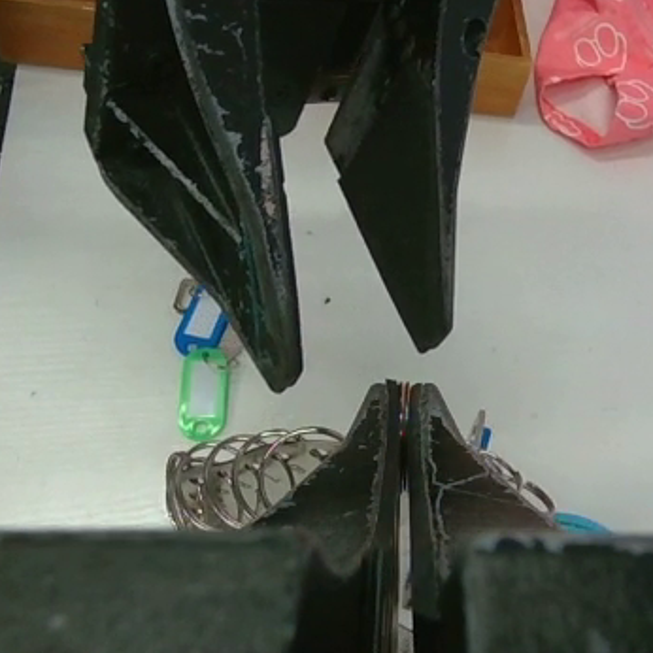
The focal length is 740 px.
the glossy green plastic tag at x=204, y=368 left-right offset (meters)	left: 0.10
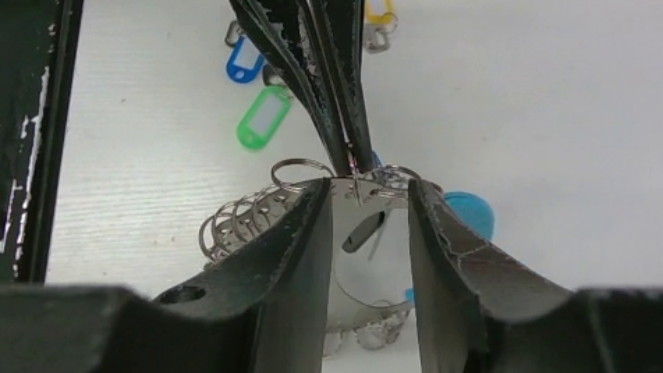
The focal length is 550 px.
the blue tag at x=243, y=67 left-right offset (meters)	left: 0.09
